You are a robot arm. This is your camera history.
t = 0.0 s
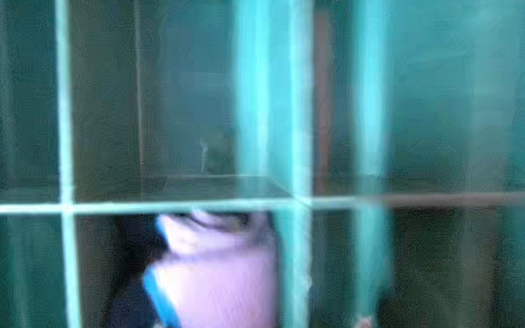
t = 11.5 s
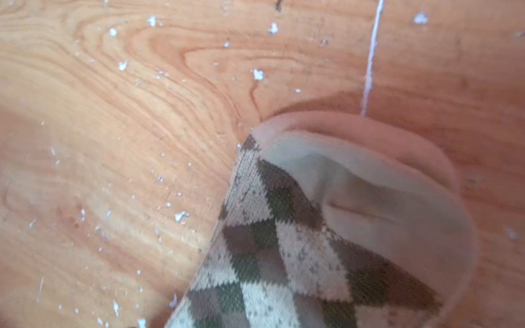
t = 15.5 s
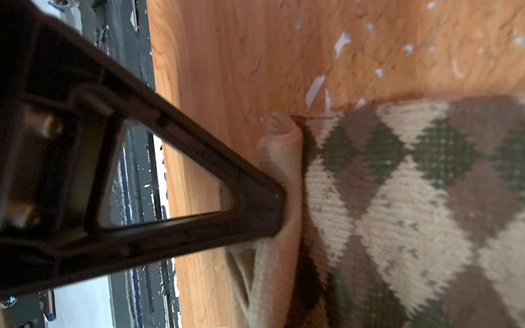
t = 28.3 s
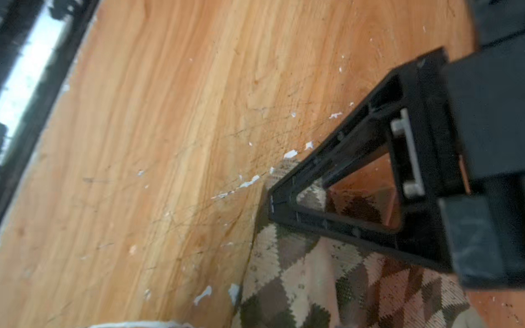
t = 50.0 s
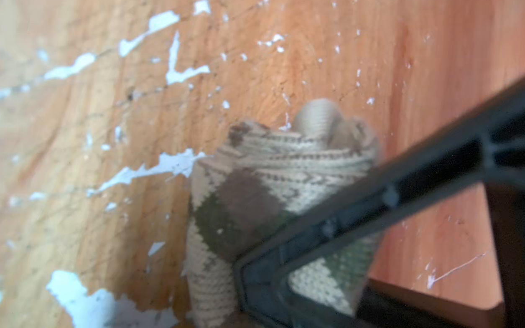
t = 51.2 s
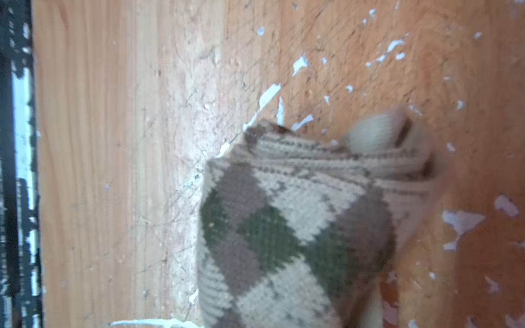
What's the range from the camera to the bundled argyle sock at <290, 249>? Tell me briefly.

Looks like 64mm.

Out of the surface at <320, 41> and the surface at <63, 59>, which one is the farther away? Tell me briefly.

Looks like the surface at <63, 59>.

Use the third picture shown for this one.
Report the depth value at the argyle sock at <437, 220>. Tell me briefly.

67mm or so.

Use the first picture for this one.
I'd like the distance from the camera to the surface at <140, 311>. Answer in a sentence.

It's 85mm away.

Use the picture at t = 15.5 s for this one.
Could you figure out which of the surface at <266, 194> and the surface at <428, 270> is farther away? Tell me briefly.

Probably the surface at <266, 194>.

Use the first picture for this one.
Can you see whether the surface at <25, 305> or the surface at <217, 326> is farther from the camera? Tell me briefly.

The surface at <25, 305>.

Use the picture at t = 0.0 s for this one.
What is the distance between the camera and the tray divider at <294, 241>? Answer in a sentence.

That's 81mm.

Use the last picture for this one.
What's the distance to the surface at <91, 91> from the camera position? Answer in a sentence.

That's 131mm.

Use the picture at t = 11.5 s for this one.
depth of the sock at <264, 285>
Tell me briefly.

About 110mm from the camera.

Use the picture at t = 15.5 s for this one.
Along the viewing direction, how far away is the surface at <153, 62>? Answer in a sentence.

The camera is 185mm from the surface at <153, 62>.

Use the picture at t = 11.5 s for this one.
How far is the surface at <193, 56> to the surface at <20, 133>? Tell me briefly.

144mm or so.

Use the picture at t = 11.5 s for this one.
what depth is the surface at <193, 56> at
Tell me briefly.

Depth: 137mm.

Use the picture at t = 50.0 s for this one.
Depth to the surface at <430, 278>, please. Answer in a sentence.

It's roughly 221mm from the lens.

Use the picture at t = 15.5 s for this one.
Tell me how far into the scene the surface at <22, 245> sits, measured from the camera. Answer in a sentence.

It's 65mm away.

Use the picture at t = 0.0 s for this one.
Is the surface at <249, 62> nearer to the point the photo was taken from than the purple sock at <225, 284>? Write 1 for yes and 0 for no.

0

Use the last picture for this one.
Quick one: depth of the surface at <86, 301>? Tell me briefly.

Approximately 134mm.

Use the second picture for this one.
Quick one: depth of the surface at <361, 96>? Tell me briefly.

Depth: 109mm.

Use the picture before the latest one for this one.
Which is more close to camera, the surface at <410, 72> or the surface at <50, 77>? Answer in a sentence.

That's the surface at <50, 77>.

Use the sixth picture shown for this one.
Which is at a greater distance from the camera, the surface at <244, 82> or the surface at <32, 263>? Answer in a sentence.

The surface at <32, 263> is further.

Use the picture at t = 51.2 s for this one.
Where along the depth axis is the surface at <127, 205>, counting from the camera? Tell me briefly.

Approximately 129mm.

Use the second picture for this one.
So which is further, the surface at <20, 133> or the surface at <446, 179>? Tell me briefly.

Farther: the surface at <20, 133>

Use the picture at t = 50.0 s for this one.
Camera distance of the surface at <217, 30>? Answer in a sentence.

That's 106mm.

